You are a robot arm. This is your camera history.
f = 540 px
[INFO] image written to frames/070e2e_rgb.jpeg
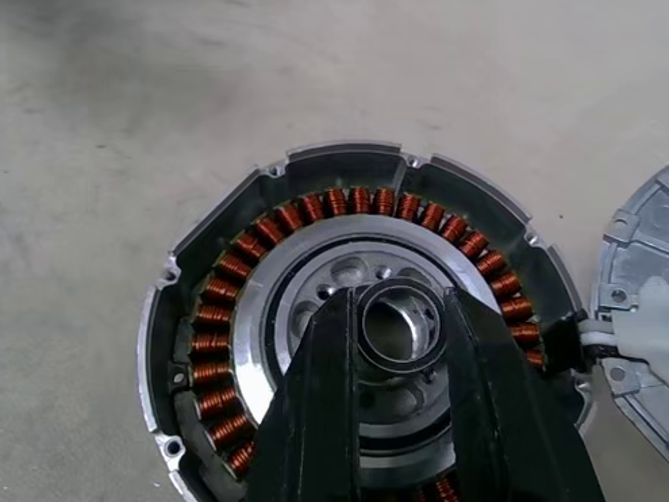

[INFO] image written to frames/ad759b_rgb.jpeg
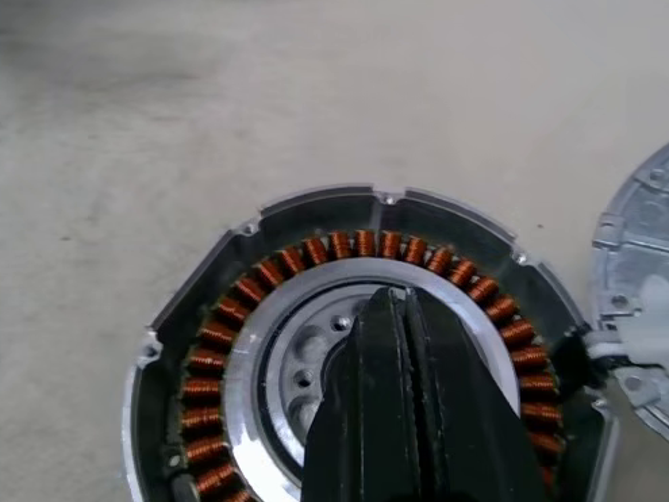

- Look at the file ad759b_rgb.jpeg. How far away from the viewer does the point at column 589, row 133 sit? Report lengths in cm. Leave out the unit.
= 16.6
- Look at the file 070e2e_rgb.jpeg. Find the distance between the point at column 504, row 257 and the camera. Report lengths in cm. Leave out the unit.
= 12.3
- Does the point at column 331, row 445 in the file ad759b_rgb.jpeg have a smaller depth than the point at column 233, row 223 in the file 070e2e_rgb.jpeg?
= yes
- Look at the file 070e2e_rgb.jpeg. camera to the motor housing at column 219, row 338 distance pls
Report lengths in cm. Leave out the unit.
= 11.0
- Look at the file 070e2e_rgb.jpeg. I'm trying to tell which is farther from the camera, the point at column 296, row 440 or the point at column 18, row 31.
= point at column 18, row 31
